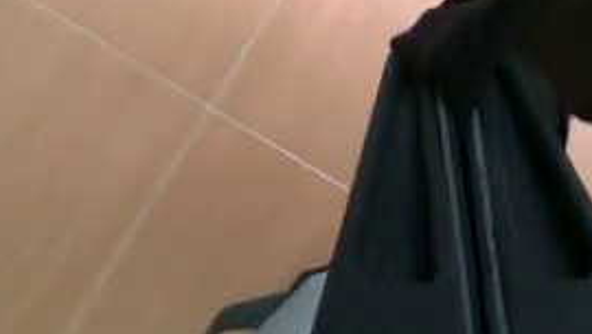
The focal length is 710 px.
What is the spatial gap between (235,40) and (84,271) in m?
0.499

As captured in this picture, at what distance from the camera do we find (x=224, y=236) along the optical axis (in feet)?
4.334

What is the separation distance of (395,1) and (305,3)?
0.171 meters

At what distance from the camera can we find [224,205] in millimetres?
1327

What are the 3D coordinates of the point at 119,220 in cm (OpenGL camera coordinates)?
(-31.4, -9.4, -136.6)

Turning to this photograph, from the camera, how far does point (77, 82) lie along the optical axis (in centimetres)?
141.4

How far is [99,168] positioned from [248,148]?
284 mm

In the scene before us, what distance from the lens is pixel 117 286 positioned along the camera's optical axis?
1.353m

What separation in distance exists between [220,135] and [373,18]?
356 millimetres

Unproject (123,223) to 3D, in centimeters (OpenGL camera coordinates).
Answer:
(-30.6, -9.8, -136.4)

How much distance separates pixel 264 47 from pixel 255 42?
0.020 m

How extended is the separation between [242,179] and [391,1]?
426 millimetres

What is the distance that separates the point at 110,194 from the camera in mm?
1375

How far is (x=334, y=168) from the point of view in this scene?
50.60 inches

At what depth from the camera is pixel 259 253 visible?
130.4 centimetres

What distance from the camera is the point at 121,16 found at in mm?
1410

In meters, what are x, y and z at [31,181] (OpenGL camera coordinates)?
(-0.485, -0.022, -1.410)

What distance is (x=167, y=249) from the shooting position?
1.341 metres
